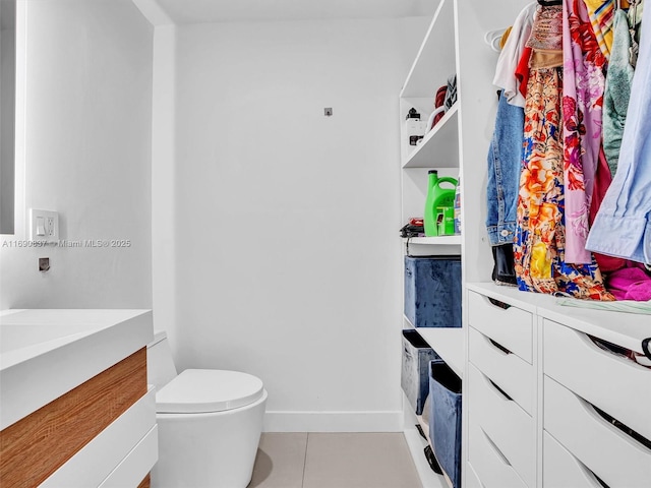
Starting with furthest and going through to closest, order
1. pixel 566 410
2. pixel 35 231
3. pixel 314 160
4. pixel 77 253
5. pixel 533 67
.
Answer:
pixel 314 160
pixel 77 253
pixel 35 231
pixel 533 67
pixel 566 410

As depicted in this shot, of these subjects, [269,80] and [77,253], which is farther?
[269,80]

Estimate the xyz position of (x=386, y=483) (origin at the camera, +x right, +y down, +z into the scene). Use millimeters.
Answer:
(270, 1068, 1718)

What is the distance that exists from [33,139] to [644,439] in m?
1.75

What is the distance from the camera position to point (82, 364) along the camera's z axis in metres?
0.80

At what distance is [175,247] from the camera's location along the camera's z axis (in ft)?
7.20

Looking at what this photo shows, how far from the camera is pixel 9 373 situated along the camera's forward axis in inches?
24.5

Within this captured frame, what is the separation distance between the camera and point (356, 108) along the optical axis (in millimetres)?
2172

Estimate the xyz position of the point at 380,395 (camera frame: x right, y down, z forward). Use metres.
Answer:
(0.31, 0.86, 2.18)

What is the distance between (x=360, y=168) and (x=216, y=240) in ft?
3.00

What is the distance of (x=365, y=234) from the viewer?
2178 mm

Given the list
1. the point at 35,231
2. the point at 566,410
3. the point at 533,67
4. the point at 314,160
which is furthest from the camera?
the point at 314,160

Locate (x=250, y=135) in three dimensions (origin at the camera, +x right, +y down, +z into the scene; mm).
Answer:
(-424, -614, 2184)

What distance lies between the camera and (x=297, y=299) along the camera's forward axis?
2186 mm

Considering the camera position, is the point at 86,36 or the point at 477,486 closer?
the point at 477,486

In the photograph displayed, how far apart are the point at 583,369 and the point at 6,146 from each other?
1595mm

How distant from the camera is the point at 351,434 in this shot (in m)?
2.14

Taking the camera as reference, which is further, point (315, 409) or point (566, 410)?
point (315, 409)

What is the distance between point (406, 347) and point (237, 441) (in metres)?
0.89

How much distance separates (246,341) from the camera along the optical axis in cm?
219

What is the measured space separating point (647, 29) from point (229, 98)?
194cm

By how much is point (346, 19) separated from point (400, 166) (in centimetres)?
87

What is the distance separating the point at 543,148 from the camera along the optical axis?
0.93 metres
